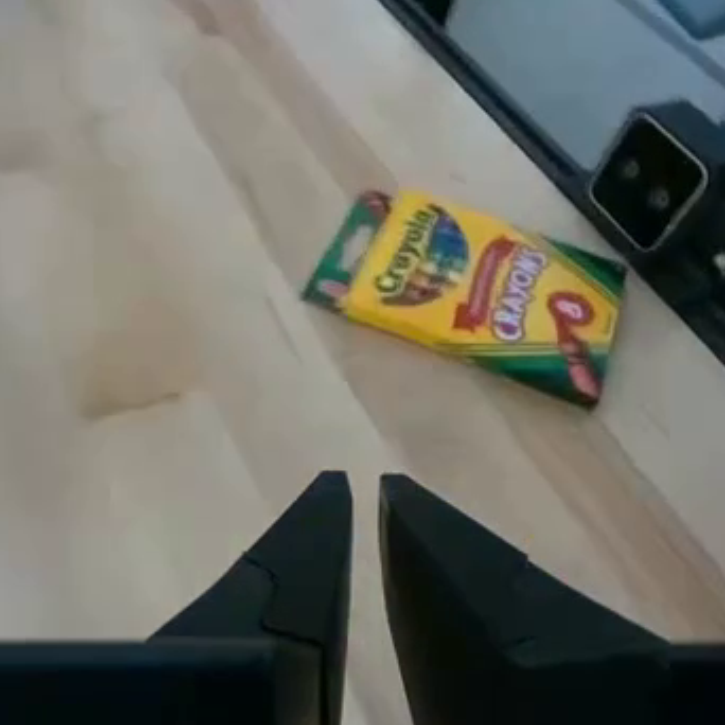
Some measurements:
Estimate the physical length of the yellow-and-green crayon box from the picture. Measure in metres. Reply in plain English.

The length of the yellow-and-green crayon box is about 0.113 metres.

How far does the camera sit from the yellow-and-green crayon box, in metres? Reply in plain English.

The yellow-and-green crayon box is at a depth of 0.260 metres.

